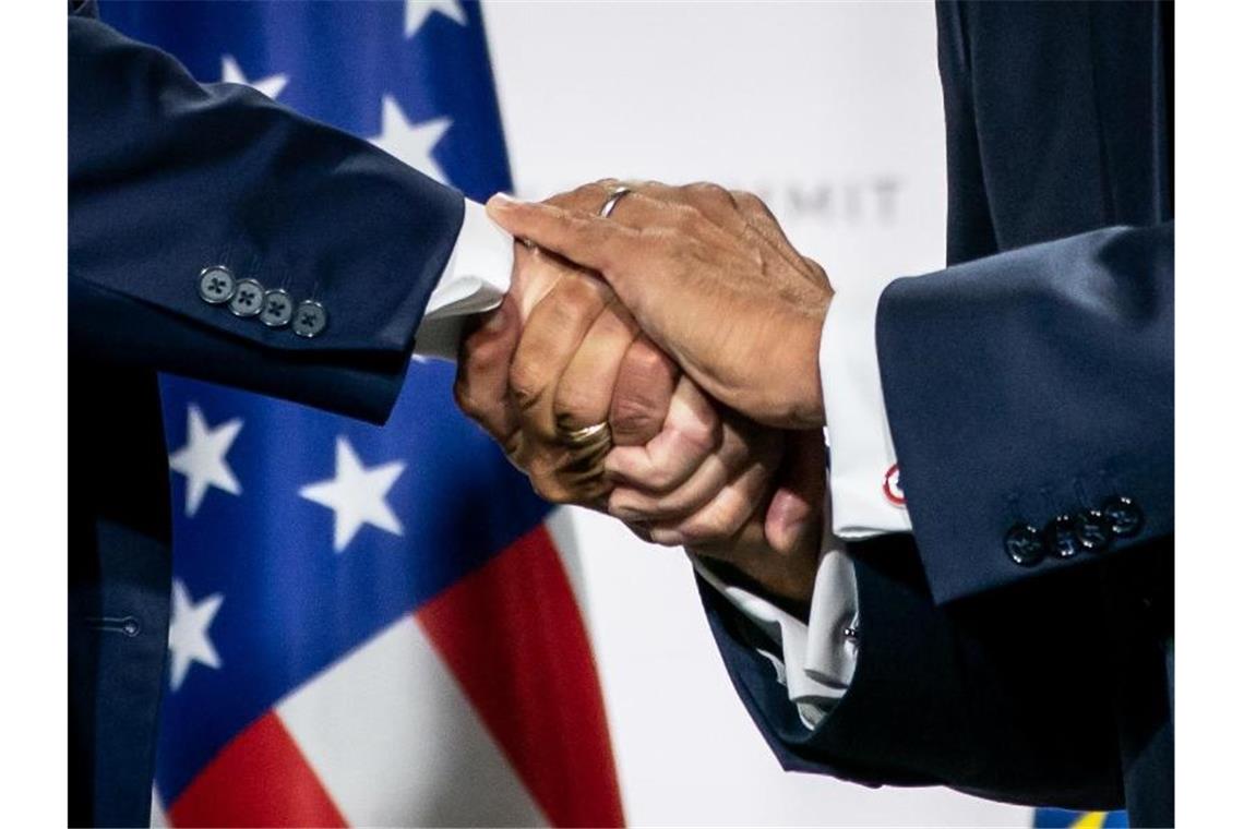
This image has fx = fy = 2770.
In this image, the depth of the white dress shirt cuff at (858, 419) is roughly 1.113 meters.
